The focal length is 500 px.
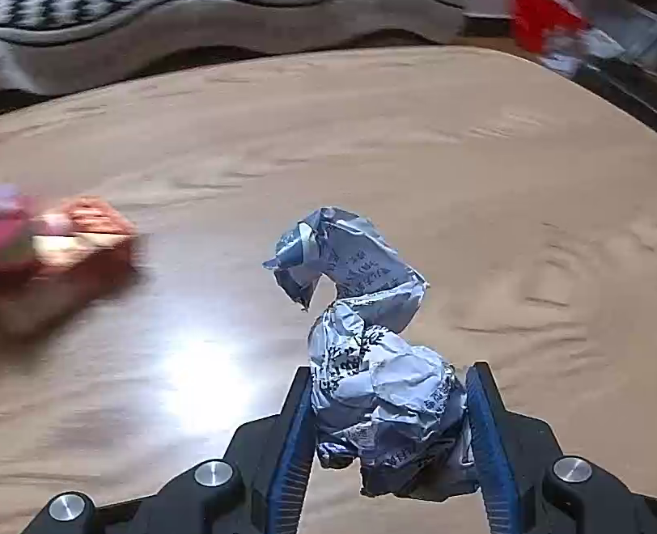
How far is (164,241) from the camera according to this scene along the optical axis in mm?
288

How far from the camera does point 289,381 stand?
22.4 cm

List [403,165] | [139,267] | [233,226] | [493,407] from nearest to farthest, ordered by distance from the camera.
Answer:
[493,407] → [139,267] → [233,226] → [403,165]

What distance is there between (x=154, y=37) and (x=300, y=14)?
28.6 centimetres

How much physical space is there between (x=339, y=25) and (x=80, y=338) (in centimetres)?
88.0

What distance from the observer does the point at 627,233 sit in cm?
31.9

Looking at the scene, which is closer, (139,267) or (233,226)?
(139,267)

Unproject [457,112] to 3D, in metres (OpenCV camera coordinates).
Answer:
(0.118, -0.144, 0.436)

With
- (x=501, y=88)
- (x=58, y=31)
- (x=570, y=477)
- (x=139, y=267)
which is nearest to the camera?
(x=570, y=477)

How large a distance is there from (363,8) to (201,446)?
3.132 feet

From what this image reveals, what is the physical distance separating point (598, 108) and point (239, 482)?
0.567 m

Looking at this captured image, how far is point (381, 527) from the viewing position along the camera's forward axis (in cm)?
17.5

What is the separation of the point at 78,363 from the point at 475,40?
7.153 ft

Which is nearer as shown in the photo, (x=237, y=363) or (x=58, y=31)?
(x=237, y=363)

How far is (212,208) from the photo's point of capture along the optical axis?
0.313 m

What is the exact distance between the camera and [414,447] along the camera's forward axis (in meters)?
0.102

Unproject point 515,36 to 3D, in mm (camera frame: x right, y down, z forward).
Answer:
(858, -1091, 2038)

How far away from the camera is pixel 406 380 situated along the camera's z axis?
4.11 inches

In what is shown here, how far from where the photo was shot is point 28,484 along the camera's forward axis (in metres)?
0.174

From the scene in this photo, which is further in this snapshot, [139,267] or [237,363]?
[139,267]

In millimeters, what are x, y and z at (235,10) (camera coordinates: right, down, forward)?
(-184, -469, 823)

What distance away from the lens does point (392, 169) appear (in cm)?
35.6

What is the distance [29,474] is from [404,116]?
0.385m
